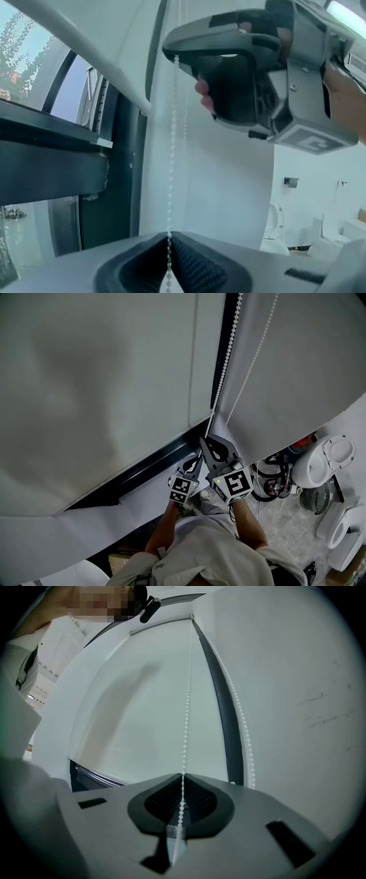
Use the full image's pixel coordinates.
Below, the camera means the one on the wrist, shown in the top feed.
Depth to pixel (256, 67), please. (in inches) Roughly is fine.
5 in
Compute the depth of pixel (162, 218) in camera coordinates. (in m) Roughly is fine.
0.21 m
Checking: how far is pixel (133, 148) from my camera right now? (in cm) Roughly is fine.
20 cm
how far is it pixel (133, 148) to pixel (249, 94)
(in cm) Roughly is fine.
17 cm
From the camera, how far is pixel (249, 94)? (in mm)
120 mm
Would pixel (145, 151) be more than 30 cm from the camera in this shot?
no
